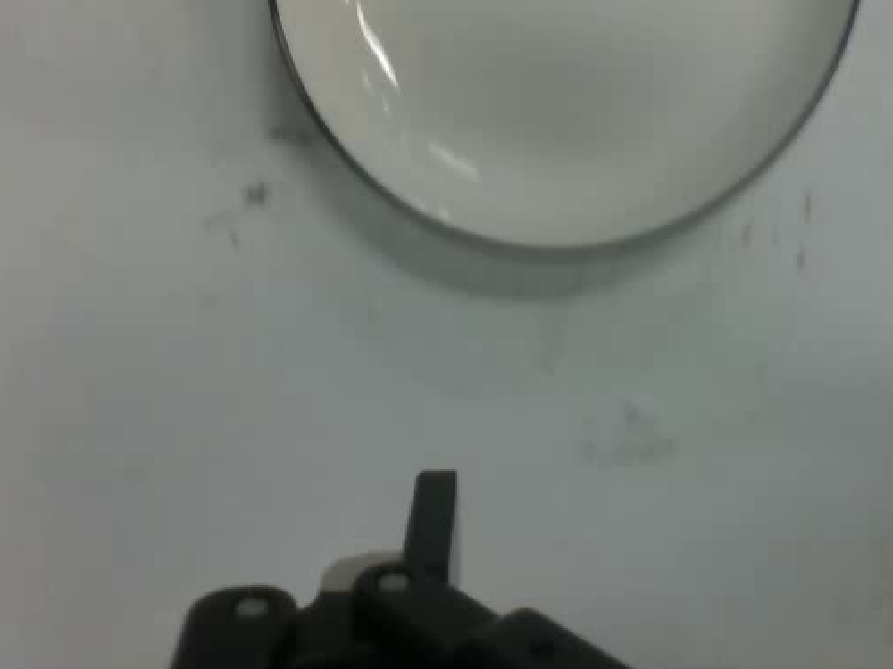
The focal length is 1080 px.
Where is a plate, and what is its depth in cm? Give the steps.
Location: (563, 43)
Edges: (290, 67), (834, 67)
Size in pixels = 834 - 290 = 544 px
Physical size ≈ 16.9 cm
Depth = focal length × physical size / size in pixels = 1080 × 16.9 / 544 = 33.6 cm
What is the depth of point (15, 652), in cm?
41.6
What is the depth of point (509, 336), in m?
0.38
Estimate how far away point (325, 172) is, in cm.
38.0
